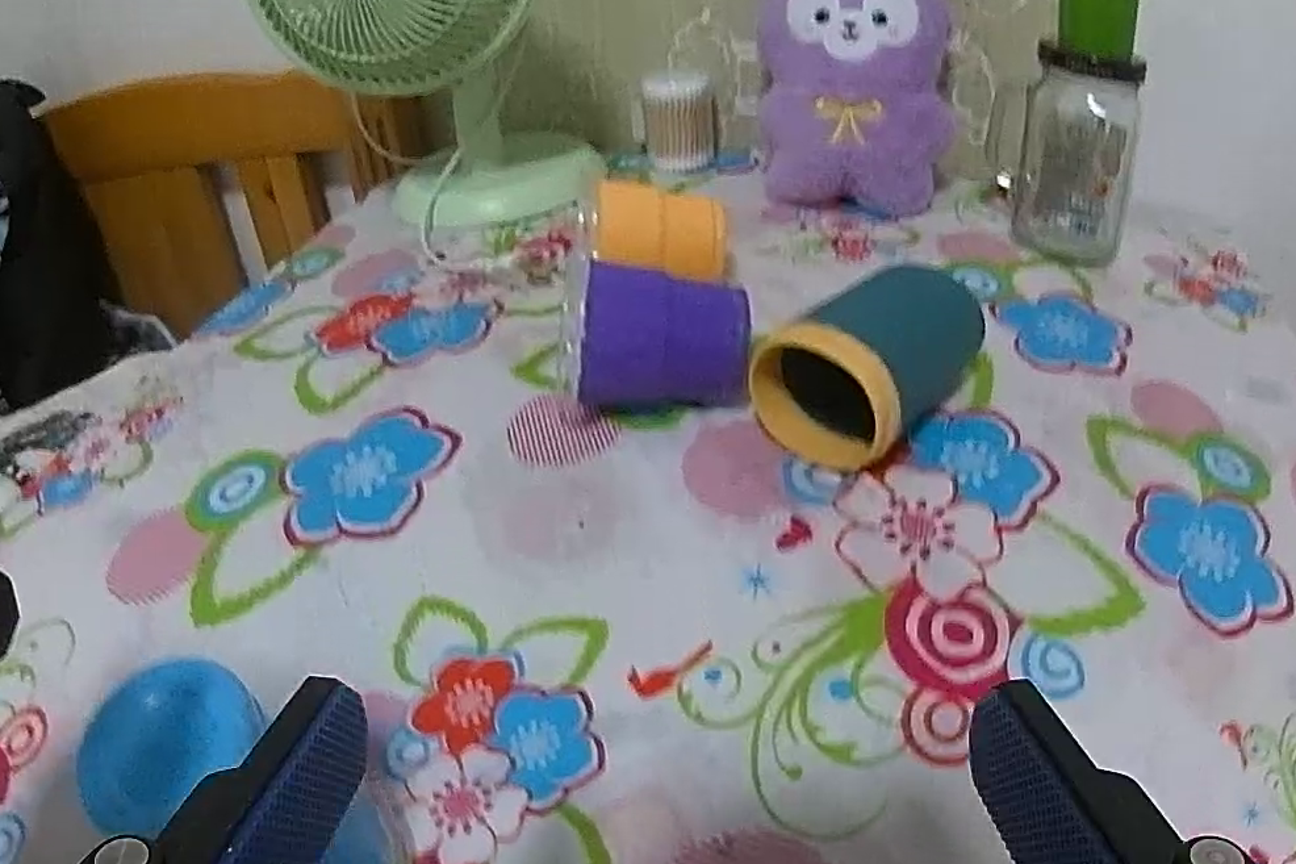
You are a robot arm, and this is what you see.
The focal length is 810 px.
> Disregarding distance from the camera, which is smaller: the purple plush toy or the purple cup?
purple cup
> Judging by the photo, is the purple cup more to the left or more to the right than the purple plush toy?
left
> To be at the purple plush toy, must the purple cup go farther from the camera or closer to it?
farther
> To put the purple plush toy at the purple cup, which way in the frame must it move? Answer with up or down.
down
